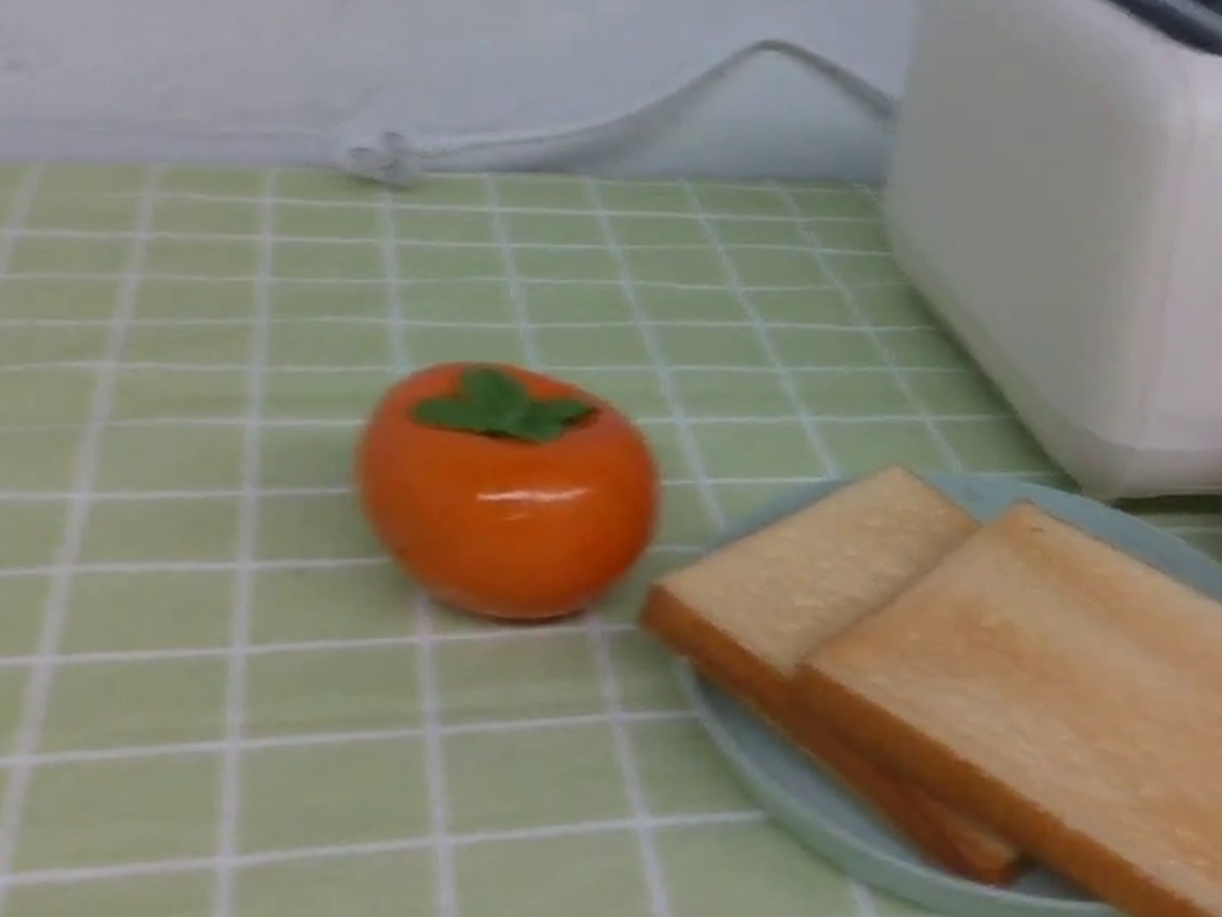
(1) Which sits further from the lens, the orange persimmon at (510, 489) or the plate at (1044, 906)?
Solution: The orange persimmon is deeper.
